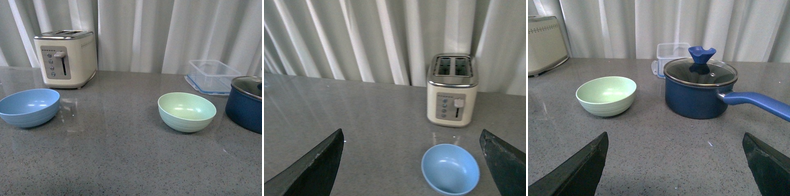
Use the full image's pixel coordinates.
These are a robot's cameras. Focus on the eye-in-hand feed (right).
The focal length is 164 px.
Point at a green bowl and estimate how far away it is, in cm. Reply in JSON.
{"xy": [606, 95], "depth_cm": 43.3}
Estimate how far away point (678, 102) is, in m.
0.366
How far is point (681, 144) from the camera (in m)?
0.304
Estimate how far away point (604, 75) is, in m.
0.597
